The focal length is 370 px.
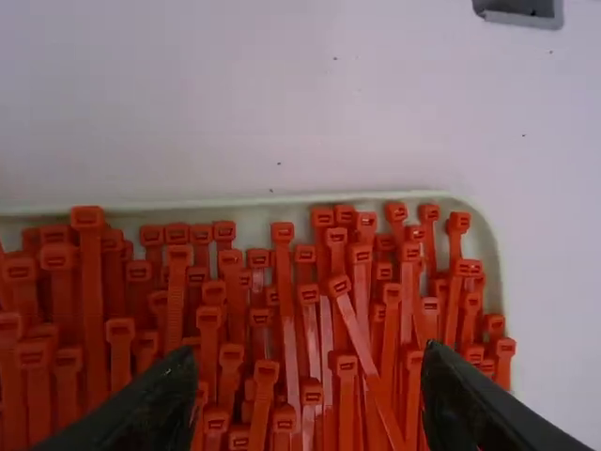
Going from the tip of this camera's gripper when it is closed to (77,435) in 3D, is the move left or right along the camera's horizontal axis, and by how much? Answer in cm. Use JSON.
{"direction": "left", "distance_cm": 3.6}

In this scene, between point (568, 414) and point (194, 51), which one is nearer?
point (194, 51)

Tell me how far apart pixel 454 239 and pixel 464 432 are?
11.7 cm

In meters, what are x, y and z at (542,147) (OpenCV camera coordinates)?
(0.139, -0.049, 0.216)

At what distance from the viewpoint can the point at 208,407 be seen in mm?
138

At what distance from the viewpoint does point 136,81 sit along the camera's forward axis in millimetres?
153

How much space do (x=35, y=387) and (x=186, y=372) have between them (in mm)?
73

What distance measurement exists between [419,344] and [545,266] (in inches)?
3.98

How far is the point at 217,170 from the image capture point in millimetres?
160

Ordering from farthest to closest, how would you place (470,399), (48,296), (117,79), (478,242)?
1. (478,242)
2. (117,79)
3. (48,296)
4. (470,399)

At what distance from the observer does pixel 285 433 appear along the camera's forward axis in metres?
0.145

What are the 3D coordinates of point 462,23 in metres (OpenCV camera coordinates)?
(0.087, -0.117, 0.206)

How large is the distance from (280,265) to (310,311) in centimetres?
2.3

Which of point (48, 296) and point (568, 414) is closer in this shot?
point (48, 296)

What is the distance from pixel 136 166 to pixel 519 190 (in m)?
0.200

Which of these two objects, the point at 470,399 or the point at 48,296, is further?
the point at 48,296

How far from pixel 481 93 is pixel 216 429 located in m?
0.213

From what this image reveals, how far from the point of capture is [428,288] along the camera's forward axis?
0.586 feet

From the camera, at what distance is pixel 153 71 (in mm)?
156

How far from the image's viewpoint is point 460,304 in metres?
0.175

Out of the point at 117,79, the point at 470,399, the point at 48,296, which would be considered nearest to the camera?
the point at 470,399

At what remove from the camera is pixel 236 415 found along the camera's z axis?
14.4 centimetres

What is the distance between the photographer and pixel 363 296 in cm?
15.8

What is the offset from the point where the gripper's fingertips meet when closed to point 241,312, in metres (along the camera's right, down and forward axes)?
(-0.027, -0.001, 0.053)

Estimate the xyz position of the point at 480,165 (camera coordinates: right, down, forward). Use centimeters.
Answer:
(9.5, -3.5, 20.2)

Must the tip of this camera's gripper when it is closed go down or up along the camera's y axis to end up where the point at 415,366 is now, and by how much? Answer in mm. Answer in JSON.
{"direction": "down", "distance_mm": 26}

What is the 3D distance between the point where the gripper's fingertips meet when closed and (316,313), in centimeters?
6.2
